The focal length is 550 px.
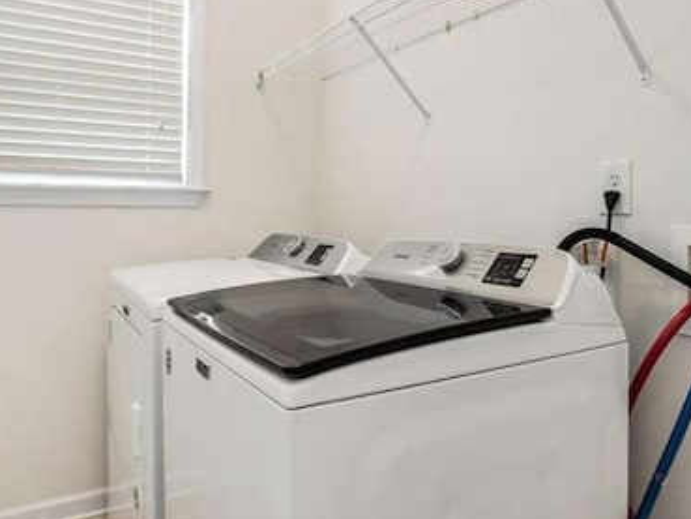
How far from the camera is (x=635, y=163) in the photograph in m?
1.19

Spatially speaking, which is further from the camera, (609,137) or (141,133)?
(141,133)

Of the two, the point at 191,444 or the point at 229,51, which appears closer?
the point at 191,444

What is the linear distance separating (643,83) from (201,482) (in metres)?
1.21

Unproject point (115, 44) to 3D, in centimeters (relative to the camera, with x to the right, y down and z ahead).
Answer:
(-89, -84, 213)

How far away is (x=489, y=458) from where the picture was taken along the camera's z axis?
0.91 meters

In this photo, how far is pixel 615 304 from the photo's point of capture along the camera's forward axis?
1263 millimetres

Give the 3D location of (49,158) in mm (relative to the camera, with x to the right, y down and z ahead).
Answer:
(-1085, -380, 2071)

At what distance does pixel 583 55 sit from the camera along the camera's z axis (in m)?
1.28

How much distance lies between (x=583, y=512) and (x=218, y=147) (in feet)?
6.13

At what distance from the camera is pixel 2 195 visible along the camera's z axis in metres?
1.99

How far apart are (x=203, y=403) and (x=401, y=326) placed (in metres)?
0.40

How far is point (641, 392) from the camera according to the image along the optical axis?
124 centimetres

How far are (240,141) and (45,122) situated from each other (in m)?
0.72

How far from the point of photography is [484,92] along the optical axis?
158 centimetres

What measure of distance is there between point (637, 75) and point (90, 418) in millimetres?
2157

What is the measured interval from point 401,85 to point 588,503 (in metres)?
1.31

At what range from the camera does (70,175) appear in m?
2.12

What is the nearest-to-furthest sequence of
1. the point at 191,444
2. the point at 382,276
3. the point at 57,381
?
the point at 191,444, the point at 382,276, the point at 57,381

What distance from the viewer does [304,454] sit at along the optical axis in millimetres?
752

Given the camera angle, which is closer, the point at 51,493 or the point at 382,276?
the point at 382,276

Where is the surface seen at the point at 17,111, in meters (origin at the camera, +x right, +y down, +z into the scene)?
(-1.17, -0.54, 2.01)

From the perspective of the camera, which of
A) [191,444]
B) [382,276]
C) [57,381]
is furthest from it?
[57,381]
